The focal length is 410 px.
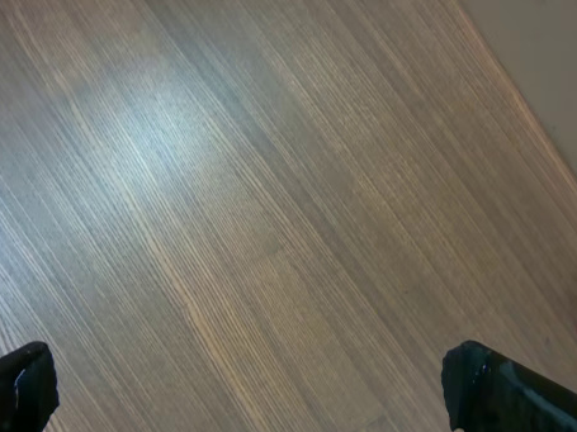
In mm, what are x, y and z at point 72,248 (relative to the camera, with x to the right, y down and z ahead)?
(-176, 27, 321)

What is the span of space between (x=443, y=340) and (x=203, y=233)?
23.0 cm

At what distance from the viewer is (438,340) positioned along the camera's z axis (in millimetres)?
371

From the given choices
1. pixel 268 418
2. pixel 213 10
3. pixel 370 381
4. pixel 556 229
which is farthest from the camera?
pixel 556 229

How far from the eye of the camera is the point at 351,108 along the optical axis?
1.275 feet

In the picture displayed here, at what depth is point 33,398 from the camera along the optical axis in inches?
3.22

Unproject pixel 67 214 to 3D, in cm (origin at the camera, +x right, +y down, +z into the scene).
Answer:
(-18.2, -0.1, 32.4)

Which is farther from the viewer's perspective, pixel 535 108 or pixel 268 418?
pixel 535 108

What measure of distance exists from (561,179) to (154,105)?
393 millimetres

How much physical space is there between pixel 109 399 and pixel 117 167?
187mm

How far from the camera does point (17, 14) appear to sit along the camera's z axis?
1.115 ft

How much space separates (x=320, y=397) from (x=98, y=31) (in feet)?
1.216

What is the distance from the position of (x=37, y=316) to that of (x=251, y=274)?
174 millimetres

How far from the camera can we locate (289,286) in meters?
0.352

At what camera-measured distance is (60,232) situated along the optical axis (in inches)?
12.64

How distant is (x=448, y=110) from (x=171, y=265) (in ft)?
0.973

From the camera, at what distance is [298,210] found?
0.364 m

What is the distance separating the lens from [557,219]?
0.413m

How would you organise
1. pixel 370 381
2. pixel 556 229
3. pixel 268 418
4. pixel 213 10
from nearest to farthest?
pixel 268 418 → pixel 370 381 → pixel 213 10 → pixel 556 229

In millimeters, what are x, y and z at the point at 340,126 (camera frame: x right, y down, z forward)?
(47, -83, 384)

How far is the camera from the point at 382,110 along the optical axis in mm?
394

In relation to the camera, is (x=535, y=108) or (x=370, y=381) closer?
(x=370, y=381)

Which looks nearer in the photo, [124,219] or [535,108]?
[124,219]
